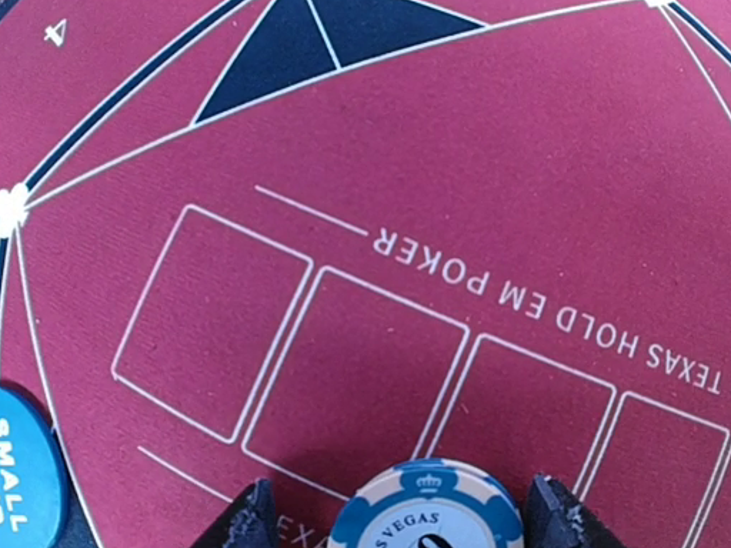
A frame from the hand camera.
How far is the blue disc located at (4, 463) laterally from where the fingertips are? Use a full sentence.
The lateral shift required before the jaws line up with the blue disc located at (4, 463) is 10.5 centimetres left.
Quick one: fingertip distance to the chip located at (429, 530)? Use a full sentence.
The chip located at (429, 530) sits 1.0 centimetres from the gripper's fingertips.
